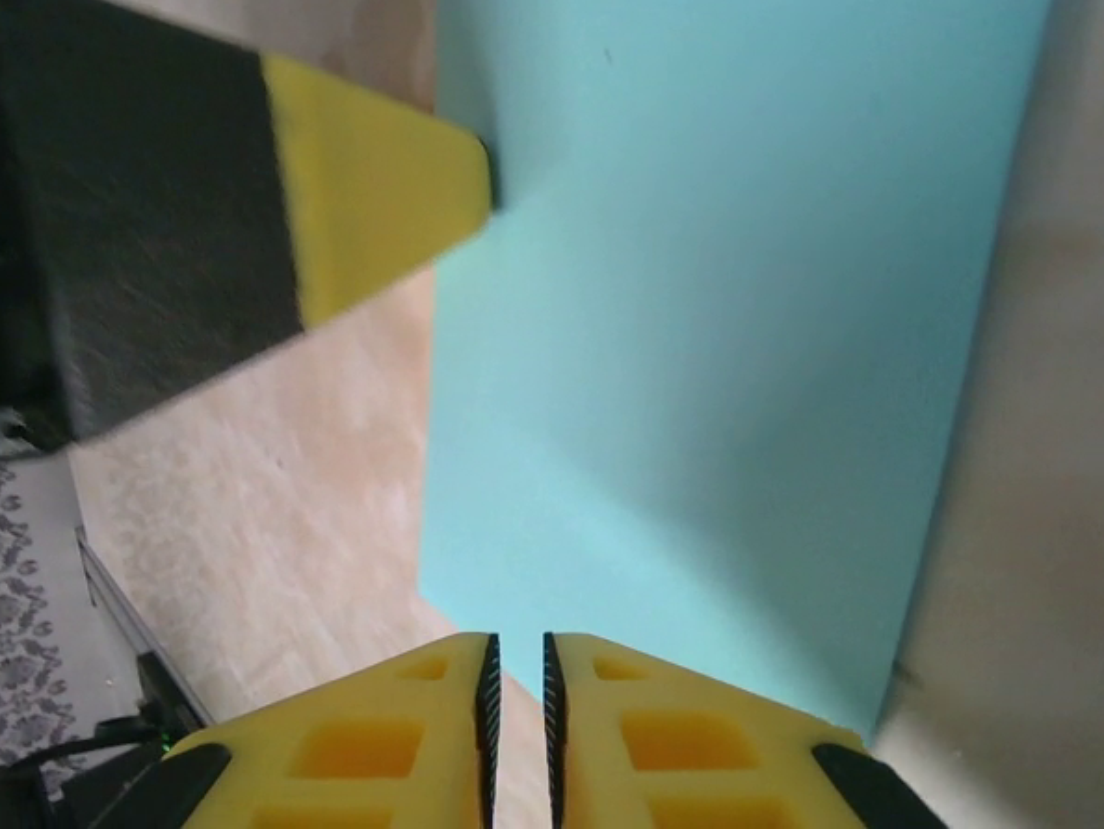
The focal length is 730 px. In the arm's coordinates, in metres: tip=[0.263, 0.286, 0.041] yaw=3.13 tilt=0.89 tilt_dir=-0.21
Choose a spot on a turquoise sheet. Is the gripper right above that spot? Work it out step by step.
Turquoise sheet: at (707, 318)
Going straight down, the gripper lands at: (674, 584)
Error right in the image ≈ 0.003 m
Error up in the image ≈ 0.042 m
Image right, in the arm's axes = (cos(yaw), sin(yaw)) = (cos(3.13), sin(3.13)) = (-1.000, 0.012)
Image up, in the arm's axes = (-sin(yaw), cos(yaw)) = (-0.012, -1.000)
Move = error right * image right + error up * image up = 0.003 * (-1.000, 0.012) + 0.042 * (-0.012, -1.000) = (-0.004, -0.042) m
Target = tip + move = (0.263, 0.286) + (-0.004, -0.042) = (0.259, 0.244) m
Distance to move = sqrt((-0.004)^2 + (-0.042)^2) = 0.042 m
Lined up (within 0.02 m)? 0.042 >= 0.02, so no
